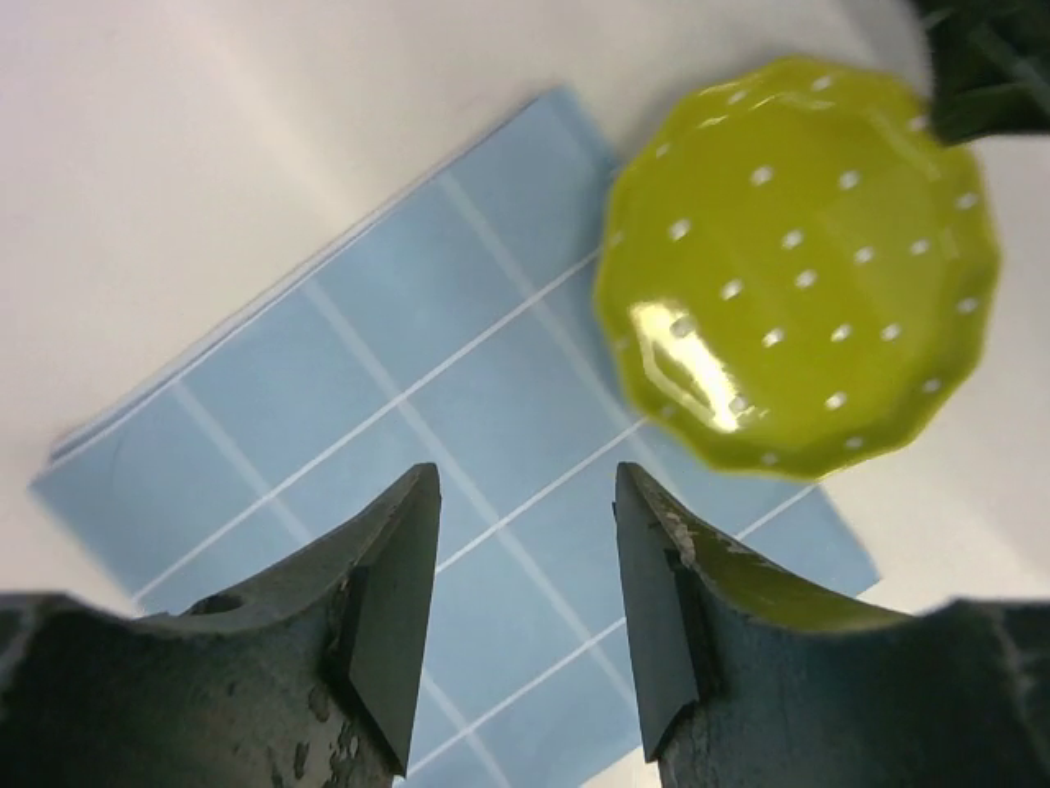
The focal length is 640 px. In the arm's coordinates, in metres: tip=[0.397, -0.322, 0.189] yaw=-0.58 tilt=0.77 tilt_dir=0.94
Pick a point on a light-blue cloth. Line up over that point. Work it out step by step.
Light-blue cloth: pixel (438, 340)
Spot straight below the gripper: (513, 394)
Offset right in the image ≈ -0.036 m
Offset up in the image ≈ 0.027 m
Image right, in the arm's axes = (cos(yaw), sin(yaw)) = (cos(-0.58), sin(-0.58)) = (0.836, -0.548)
Image up, in the arm's axes = (-sin(yaw), cos(yaw)) = (0.548, 0.836)
Move = offset right × image right + offset up × image up = -0.036 × (0.836, -0.548) + 0.027 × (0.548, 0.836) = (-0.015, 0.042) m
Target = tip + move = (0.397, -0.322) + (-0.015, 0.042) = (0.382, -0.280) m
Length of the move = √((-0.015)² + 0.042²) = 0.045 m
Lined up before the move (within 0.02 m)? 0.045 ≥ 0.02, so no
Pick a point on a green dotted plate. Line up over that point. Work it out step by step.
Green dotted plate: pixel (796, 286)
Spot straight below the gripper: (513, 394)
Offset right in the image ≈ 0.139 m
Offset up in the image ≈ 0.051 m
Image right, in the arm's axes = (cos(yaw), sin(yaw)) = (cos(-0.58), sin(-0.58)) = (0.836, -0.548)
Image up, in the arm's axes = (-sin(yaw), cos(yaw)) = (0.548, 0.836)
Move = offset right × image right + offset up × image up = 0.139 × (0.836, -0.548) + 0.051 × (0.548, 0.836) = (0.144, -0.034) m
Target = tip + move = (0.397, -0.322) + (0.144, -0.034) = (0.541, -0.356) m
Length of the move = √(0.144² + (-0.034)²) = 0.148 m
Lined up before the move (within 0.02 m)? 0.148 ≥ 0.02, so no
